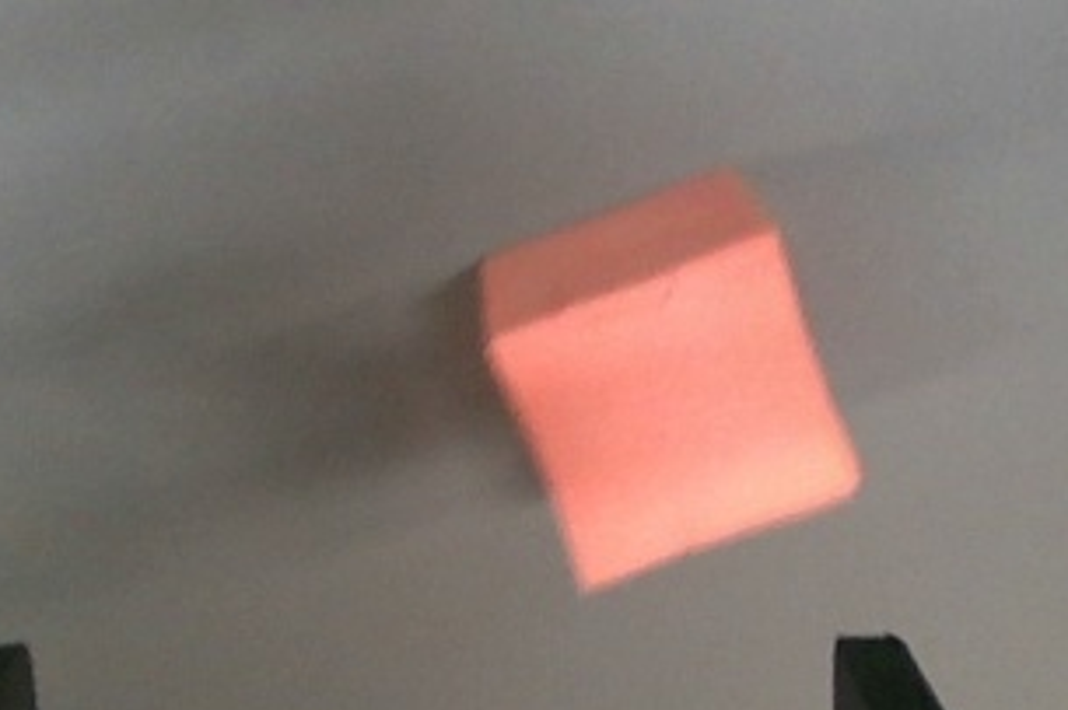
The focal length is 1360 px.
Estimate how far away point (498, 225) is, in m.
0.327
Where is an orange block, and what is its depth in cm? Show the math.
Location: (653, 365)
Edges: (605, 214), (720, 541)
Apparent size = sqrt((720 - 605)^2 + (541 - 214)^2) = 347 px
Actual size ≈ 7.8 cm
Depth = focal length * actual size / apparent size = 1360 * 7.8 / 347 = 30.6 cm
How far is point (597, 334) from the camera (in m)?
0.280
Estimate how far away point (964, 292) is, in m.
0.332
